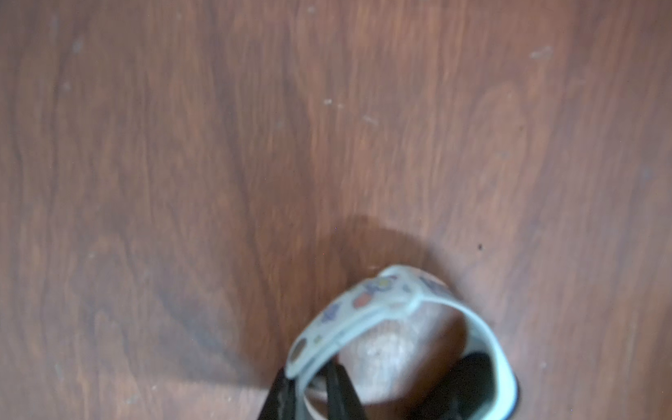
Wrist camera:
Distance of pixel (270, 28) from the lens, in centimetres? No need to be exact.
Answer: 7 centimetres
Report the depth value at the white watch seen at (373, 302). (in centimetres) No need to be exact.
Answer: 8 centimetres
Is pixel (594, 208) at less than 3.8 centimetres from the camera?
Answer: No
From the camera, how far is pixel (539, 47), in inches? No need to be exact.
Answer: 3 inches
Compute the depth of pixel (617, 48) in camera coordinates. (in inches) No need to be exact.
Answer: 3 inches
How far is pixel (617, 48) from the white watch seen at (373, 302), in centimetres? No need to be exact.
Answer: 9 centimetres
